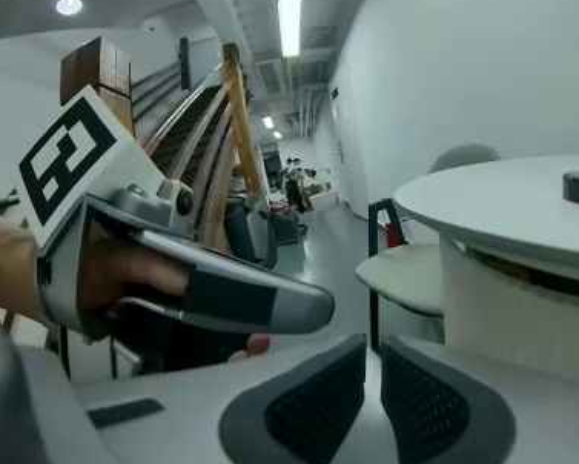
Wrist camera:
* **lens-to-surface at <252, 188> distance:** 267 centimeters.
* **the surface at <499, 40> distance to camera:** 41 centimeters.
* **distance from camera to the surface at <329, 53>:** 268 centimeters.
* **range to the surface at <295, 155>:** 448 centimeters.
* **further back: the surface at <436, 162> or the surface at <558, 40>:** The surface at <436, 162>.
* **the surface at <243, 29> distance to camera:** 220 centimeters.
